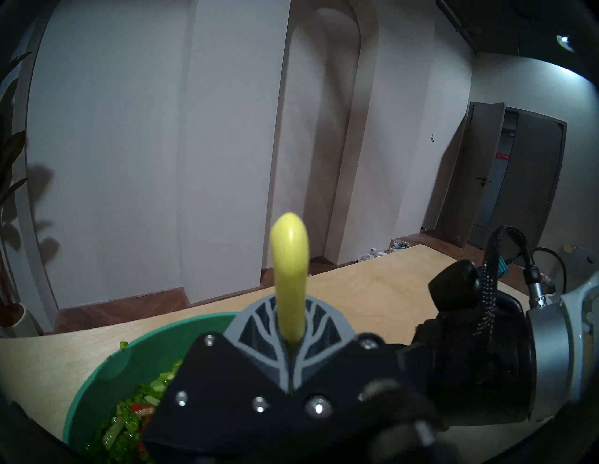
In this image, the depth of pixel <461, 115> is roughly 121.3 in.
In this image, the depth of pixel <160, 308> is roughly 50.4 in.
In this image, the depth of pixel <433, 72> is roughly 92.2 in.
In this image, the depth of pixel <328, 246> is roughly 84.9 in.
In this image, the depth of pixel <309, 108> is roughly 62.6 in.
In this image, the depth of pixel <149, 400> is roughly 6.4 in.
